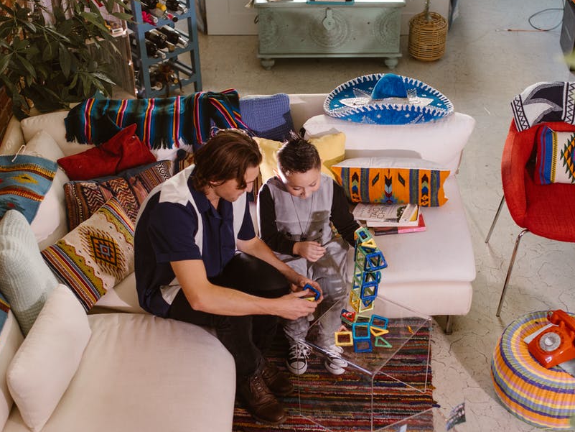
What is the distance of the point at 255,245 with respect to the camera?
2888 millimetres

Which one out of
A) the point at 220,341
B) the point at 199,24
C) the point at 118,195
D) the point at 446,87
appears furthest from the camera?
the point at 199,24

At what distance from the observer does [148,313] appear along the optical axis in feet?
9.40

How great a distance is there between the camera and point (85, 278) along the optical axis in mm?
2863

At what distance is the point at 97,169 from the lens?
3350mm

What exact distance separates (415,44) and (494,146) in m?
1.30

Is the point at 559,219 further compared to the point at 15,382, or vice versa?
the point at 559,219

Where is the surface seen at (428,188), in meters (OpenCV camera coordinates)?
(0.61, -0.12, 3.31)

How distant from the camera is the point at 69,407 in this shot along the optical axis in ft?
7.94

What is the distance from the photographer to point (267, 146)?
339 centimetres

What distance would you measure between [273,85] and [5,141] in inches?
96.2

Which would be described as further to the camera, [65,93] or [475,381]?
[65,93]

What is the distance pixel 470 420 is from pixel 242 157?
140 cm

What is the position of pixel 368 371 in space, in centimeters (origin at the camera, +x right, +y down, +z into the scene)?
(29, 56, 277)

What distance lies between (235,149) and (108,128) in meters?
1.30

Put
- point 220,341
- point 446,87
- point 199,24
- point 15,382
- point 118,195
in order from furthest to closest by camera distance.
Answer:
point 199,24, point 446,87, point 118,195, point 220,341, point 15,382

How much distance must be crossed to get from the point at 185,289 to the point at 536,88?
194 centimetres

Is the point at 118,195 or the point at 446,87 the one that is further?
the point at 446,87

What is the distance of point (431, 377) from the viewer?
312 centimetres

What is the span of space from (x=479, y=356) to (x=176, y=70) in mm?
3119

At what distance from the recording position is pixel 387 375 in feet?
10.3

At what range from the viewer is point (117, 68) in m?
4.95

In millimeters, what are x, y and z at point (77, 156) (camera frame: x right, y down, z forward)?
(-943, -267, 3358)
